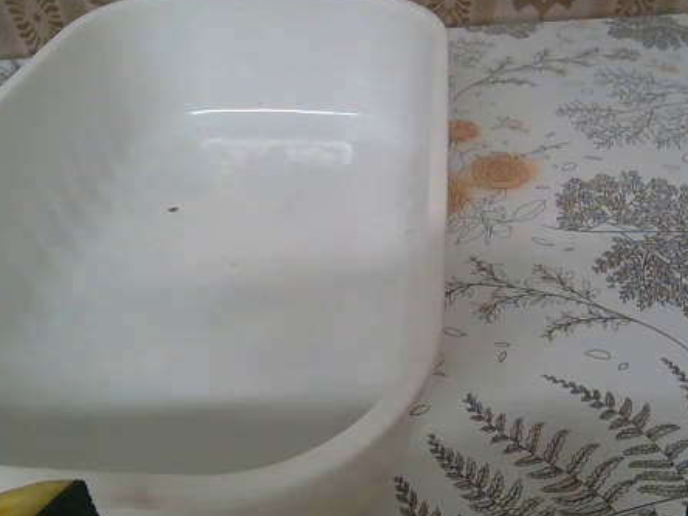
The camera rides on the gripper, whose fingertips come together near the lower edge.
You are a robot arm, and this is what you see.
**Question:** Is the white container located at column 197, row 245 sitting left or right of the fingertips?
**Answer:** left

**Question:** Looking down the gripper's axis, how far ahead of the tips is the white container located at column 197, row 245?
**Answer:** around 16.5 cm

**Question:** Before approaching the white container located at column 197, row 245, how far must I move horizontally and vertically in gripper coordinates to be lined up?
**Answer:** left 7.9 cm, down 2.4 cm

